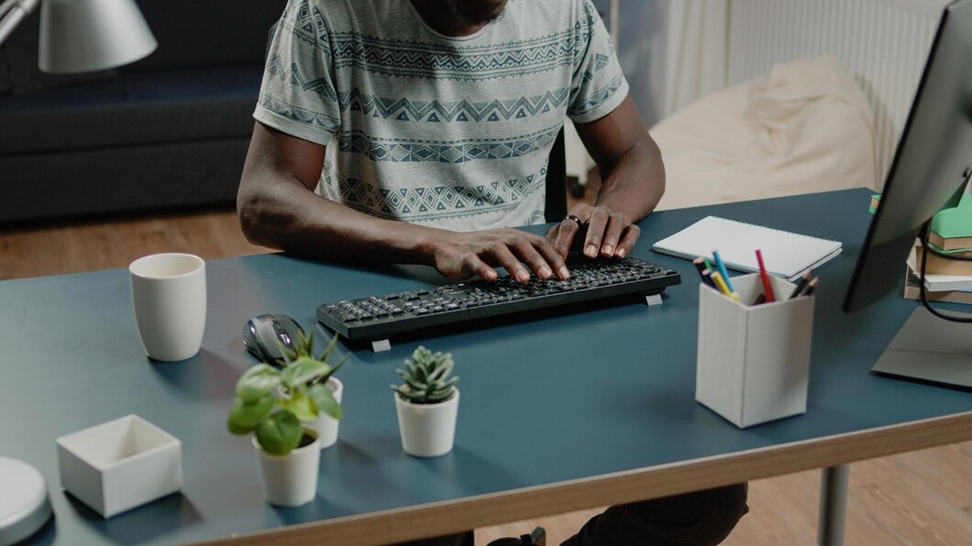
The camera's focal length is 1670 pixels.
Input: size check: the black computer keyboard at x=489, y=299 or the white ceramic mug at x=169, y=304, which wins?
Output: the black computer keyboard
